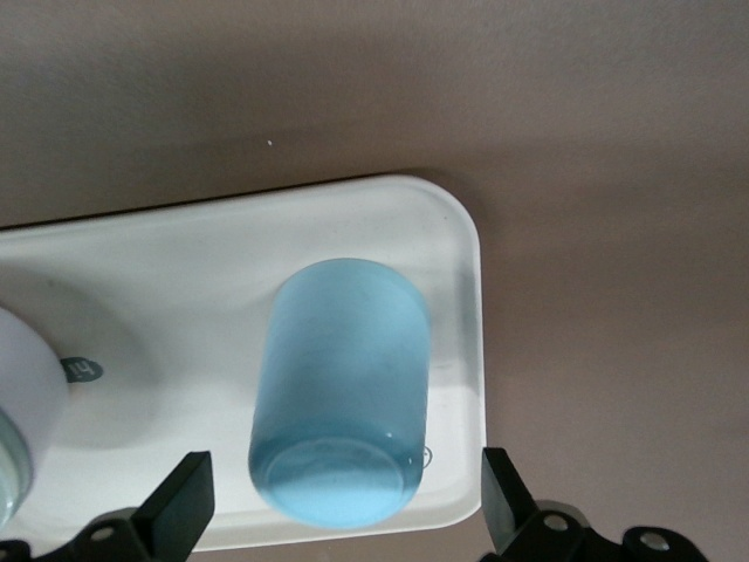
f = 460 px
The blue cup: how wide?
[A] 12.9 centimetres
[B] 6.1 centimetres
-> B
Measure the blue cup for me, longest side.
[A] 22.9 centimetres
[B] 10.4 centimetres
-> B
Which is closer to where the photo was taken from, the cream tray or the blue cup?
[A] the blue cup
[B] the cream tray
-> A
